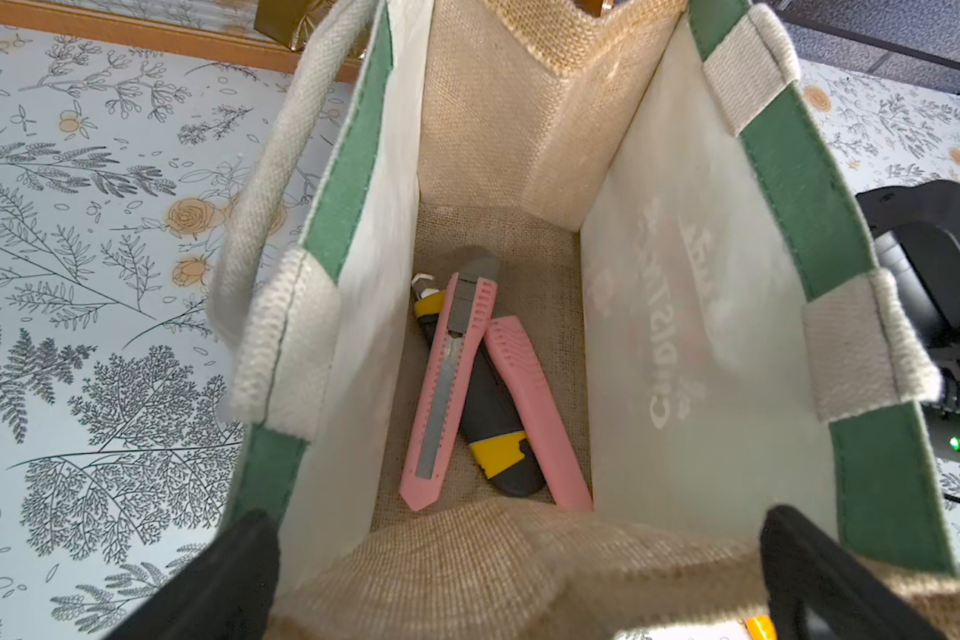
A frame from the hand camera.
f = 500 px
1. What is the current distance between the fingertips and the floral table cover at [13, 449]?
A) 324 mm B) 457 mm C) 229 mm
A
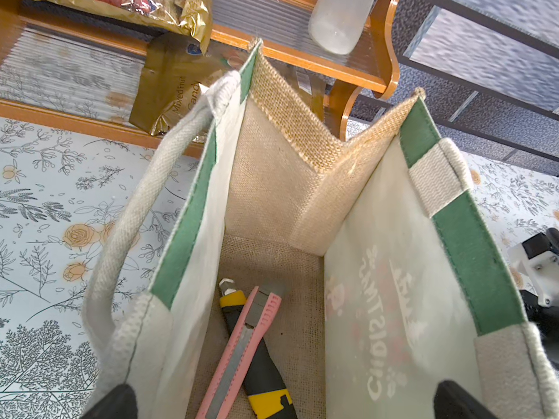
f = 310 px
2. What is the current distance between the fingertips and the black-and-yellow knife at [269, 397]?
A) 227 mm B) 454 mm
A
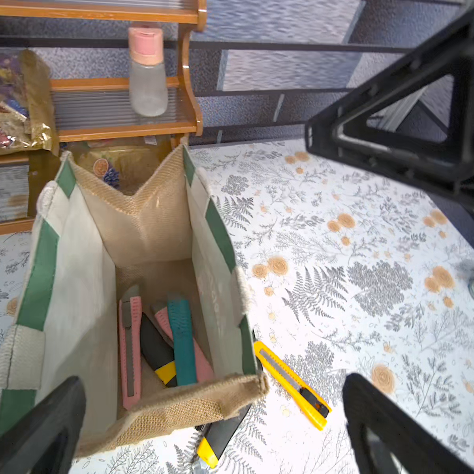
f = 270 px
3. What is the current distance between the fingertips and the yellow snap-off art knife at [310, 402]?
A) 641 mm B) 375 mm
B
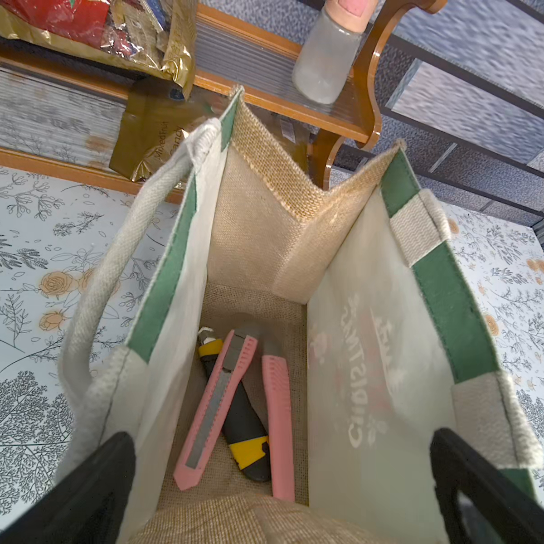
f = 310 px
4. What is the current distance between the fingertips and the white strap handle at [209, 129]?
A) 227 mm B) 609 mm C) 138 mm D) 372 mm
C
